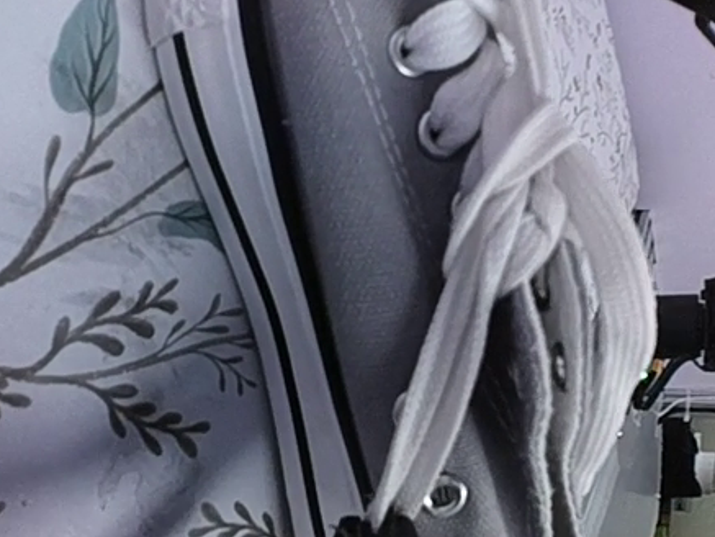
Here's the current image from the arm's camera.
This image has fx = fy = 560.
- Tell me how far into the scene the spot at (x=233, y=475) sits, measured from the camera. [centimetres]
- 11.2 cm
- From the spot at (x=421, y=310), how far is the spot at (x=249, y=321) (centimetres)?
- 4.4 cm
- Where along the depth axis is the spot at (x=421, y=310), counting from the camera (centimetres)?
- 9.0 cm
